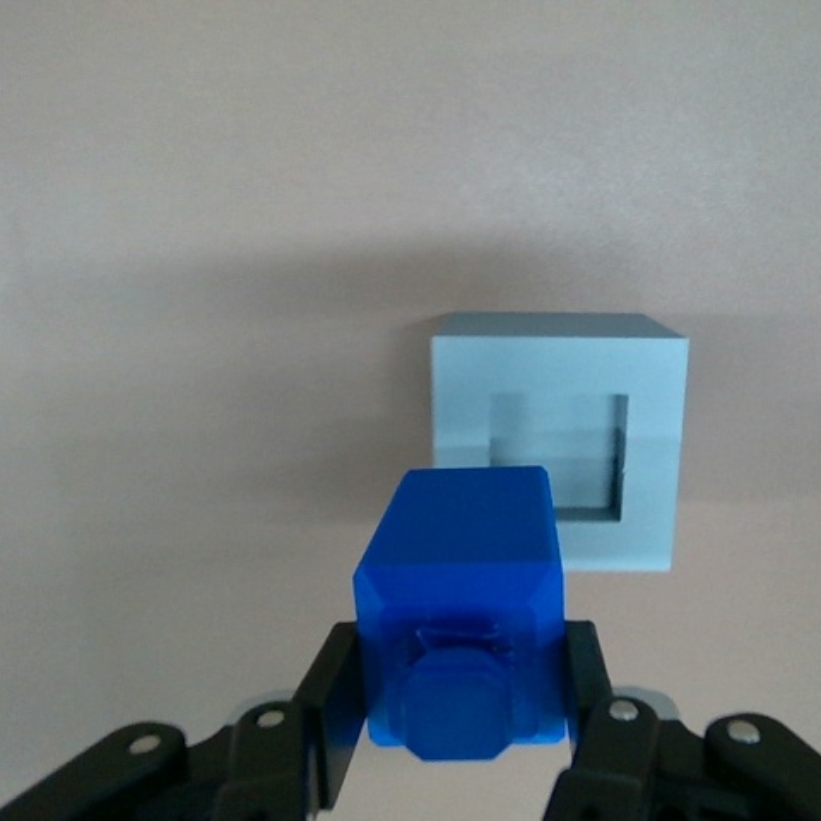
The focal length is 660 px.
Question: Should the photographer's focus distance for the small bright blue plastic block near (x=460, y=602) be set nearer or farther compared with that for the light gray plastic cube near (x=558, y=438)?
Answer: nearer

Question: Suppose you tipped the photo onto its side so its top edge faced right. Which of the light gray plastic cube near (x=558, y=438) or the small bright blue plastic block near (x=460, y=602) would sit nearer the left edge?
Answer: the small bright blue plastic block

